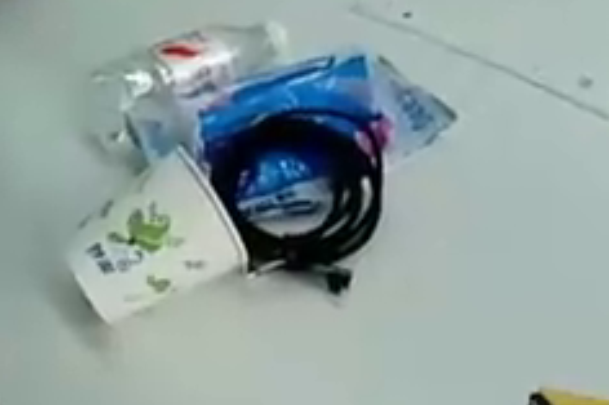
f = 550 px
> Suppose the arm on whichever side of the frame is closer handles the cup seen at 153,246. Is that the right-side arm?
No.
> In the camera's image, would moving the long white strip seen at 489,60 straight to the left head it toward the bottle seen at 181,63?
Yes.
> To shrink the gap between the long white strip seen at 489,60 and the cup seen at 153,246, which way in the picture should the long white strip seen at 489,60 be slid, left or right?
Left.
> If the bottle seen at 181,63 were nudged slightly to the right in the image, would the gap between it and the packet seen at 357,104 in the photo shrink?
Yes.
